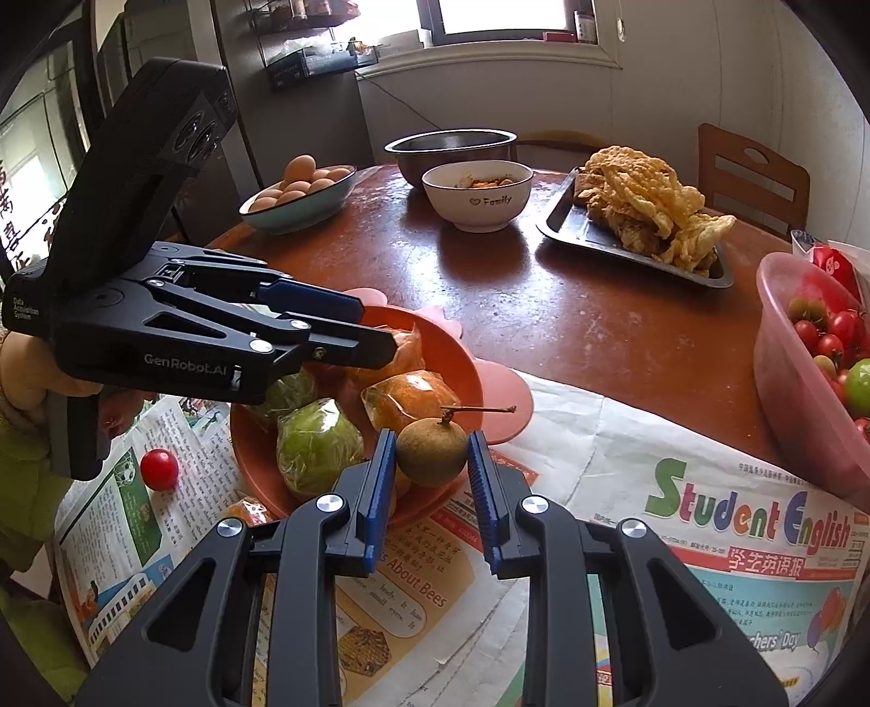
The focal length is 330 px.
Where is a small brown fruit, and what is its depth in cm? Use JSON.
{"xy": [430, 447], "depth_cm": 11.1}
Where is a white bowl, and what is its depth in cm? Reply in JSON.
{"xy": [488, 209], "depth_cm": 28.3}
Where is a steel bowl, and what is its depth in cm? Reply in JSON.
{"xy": [418, 153], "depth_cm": 35.5}
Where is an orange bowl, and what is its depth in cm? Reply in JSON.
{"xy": [445, 357], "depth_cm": 18.5}
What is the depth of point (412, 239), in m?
0.336
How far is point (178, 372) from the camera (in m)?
0.075
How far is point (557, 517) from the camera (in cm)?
7.3
